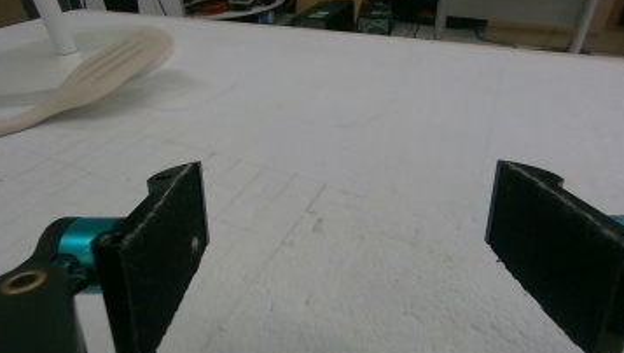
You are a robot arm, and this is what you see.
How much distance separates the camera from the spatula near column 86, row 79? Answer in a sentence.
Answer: The spatula near column 86, row 79 appears at a camera distance of 11.4 inches.
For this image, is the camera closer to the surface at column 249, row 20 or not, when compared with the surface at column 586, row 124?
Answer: no
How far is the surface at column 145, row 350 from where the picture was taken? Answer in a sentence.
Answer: Seen from the camera, the surface at column 145, row 350 lies at a depth of 2.7 inches.
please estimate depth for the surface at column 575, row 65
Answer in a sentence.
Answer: The distance from the camera to the surface at column 575, row 65 is 13.0 inches.
